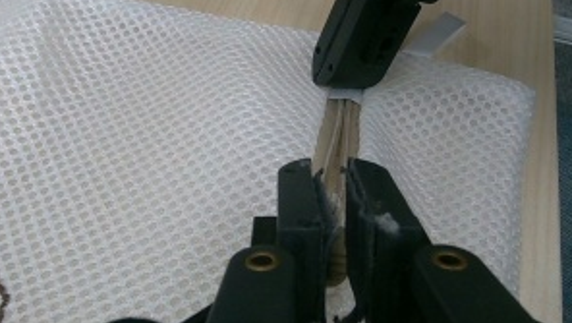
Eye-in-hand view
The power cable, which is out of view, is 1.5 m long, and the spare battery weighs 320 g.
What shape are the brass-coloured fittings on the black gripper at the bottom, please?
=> Round
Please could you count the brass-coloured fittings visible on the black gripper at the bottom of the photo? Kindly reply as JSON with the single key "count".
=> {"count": 2}
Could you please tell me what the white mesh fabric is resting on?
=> A light wooden surface
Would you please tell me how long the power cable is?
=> The power cable is 1.5 m long.
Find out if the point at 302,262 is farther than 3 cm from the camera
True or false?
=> True.
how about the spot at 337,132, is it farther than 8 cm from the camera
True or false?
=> True.
